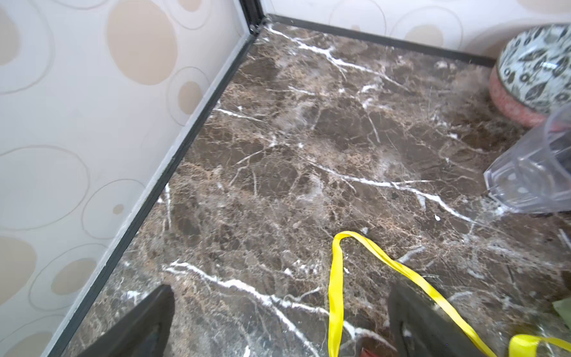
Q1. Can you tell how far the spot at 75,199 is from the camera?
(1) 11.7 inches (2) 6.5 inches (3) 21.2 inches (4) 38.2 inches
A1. 1

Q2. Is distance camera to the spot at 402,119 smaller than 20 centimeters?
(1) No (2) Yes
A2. 1

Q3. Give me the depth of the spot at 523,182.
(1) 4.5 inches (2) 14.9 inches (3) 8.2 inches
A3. 3

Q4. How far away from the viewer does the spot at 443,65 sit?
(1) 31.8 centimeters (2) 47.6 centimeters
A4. 1

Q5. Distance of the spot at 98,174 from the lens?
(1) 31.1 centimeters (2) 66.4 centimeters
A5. 1

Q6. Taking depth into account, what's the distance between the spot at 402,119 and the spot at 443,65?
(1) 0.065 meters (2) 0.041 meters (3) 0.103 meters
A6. 3

